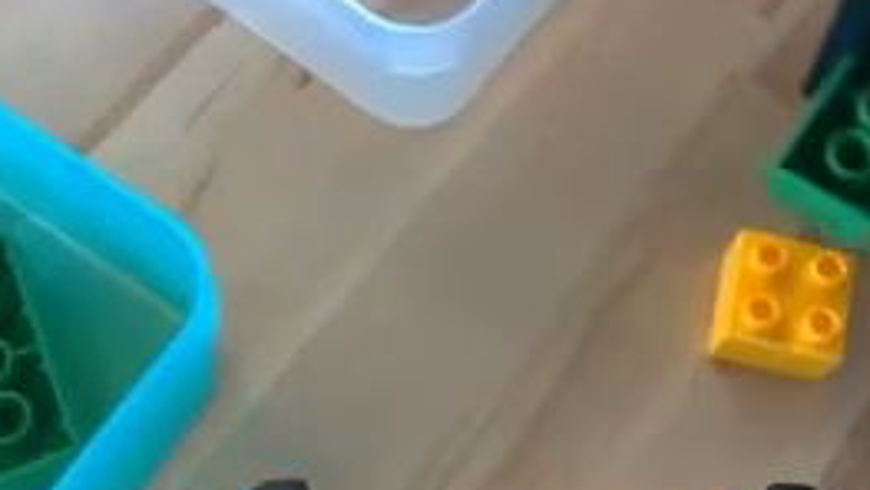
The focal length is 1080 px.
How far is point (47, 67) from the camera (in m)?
0.324
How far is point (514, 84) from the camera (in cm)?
32.7
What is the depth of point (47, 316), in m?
0.301
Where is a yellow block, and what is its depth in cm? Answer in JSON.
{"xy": [785, 296], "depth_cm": 29.1}
